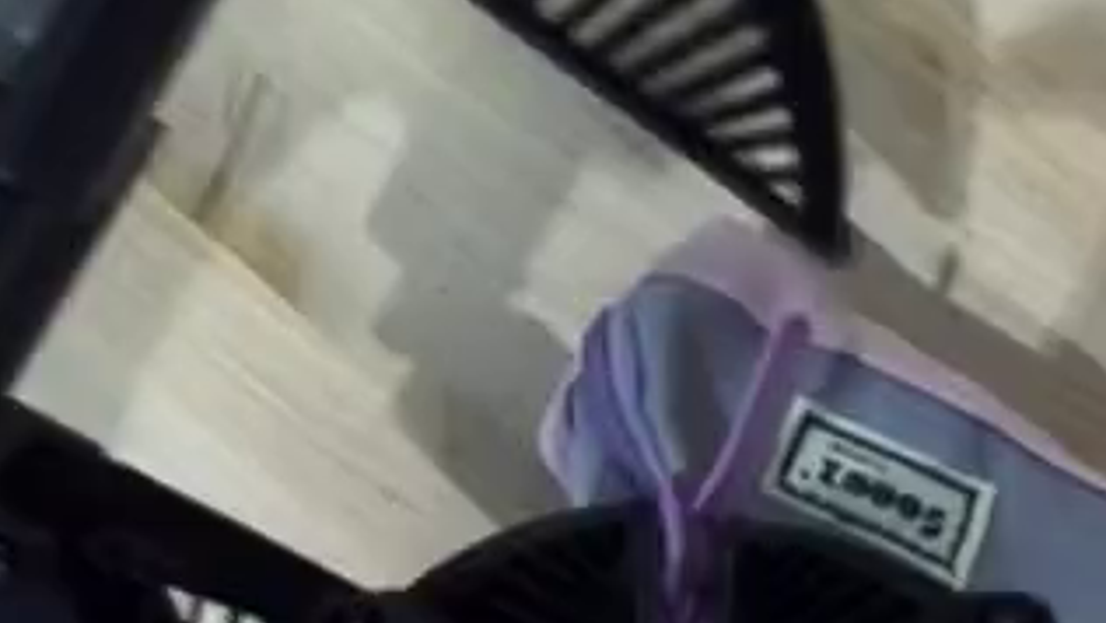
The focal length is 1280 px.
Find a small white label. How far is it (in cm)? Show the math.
Position in the image: (911, 505)
Edges: (779, 446), (983, 540)
Span in the image = √((983 - 779)² + (540 - 446)²) = 225 px
Real span ≈ 3.9 cm
Distance = focal length · real span / span in the image = 1280 · 3.9 / 225 = 22.2 cm
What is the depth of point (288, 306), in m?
0.345
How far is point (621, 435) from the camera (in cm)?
22.3
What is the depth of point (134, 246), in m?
0.355
